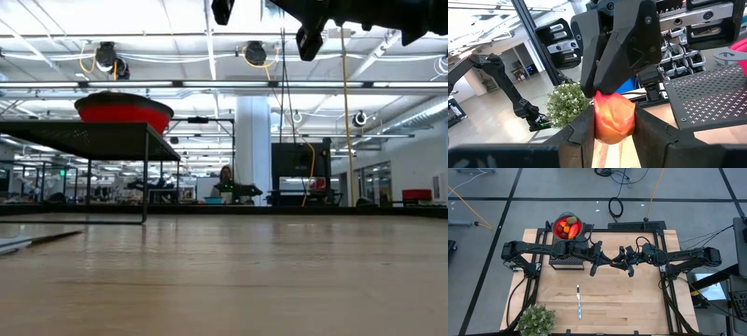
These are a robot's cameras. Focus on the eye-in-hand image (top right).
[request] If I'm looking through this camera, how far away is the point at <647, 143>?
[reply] 7.6 centimeters
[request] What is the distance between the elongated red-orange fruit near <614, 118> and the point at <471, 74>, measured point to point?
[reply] 636.0 centimeters
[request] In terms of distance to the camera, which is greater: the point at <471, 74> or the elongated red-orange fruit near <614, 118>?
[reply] the point at <471, 74>
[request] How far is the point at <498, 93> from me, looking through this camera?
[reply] 553.4 centimeters
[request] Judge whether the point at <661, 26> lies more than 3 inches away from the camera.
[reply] yes
